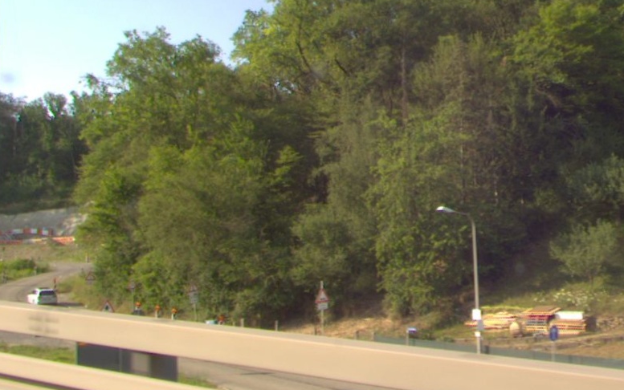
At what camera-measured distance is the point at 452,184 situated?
44352mm

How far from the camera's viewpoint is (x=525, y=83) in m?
51.3

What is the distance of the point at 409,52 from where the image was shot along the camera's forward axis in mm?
57766

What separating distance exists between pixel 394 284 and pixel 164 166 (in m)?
19.9

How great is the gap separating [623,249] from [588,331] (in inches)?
365

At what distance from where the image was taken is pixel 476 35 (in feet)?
172

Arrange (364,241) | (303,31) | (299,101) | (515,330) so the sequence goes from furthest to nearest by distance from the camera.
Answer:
1. (299,101)
2. (303,31)
3. (364,241)
4. (515,330)

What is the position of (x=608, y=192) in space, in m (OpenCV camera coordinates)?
(17.84, -0.13, 45.57)

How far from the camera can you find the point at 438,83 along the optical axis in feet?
172

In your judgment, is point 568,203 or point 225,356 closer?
point 225,356

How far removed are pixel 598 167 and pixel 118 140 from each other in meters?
43.9

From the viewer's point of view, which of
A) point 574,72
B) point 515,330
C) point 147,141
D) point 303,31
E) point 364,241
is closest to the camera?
point 515,330

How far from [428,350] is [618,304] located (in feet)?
36.3

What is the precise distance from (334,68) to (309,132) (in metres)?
11.9

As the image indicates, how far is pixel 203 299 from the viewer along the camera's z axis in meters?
53.7

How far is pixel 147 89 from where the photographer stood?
72362 mm

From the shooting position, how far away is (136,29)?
3262 inches

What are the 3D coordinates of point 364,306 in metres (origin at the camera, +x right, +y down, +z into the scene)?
(3.29, 6.73, 49.68)

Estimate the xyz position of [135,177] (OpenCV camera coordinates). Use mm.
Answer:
(-13356, -1322, 66658)

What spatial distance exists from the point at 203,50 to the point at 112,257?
73.7 ft

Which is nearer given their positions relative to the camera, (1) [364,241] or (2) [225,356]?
(2) [225,356]

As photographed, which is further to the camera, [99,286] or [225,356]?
[99,286]

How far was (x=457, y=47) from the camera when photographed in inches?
1940
